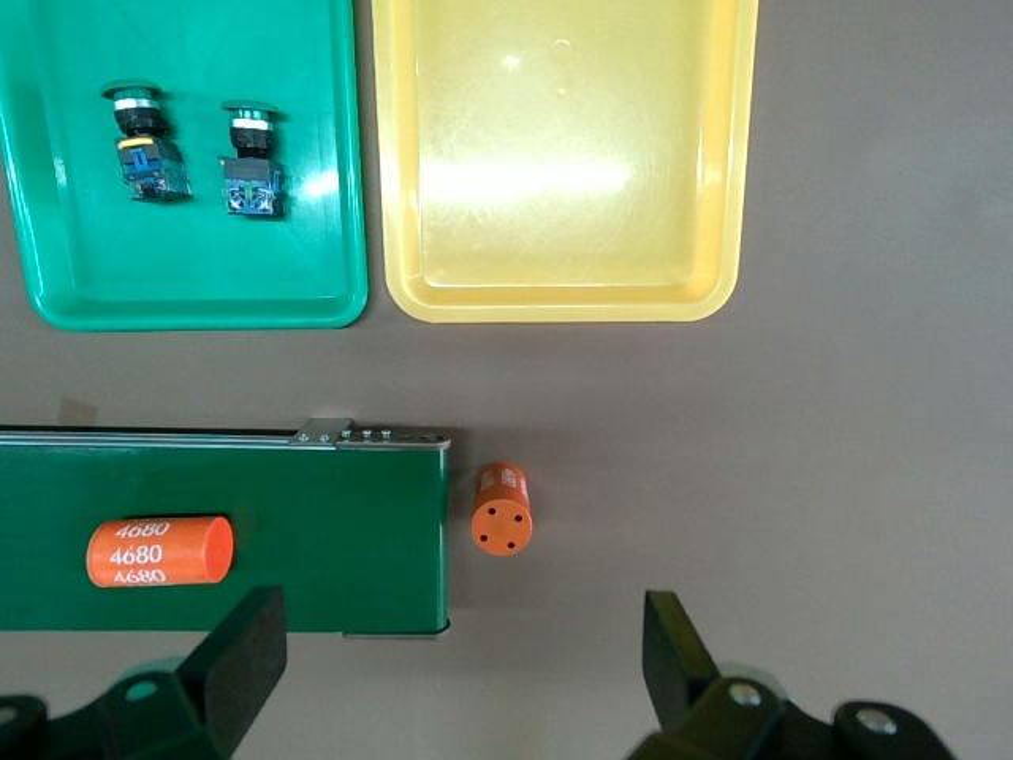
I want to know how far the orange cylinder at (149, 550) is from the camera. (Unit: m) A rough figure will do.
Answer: 0.42
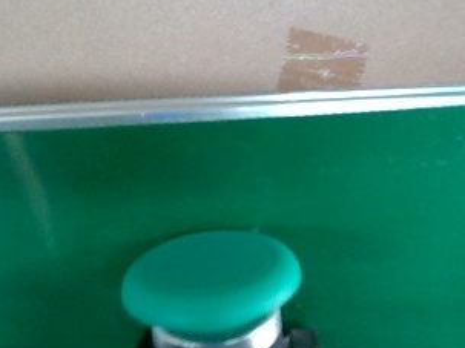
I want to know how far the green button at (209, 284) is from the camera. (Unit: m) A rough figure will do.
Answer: 0.13
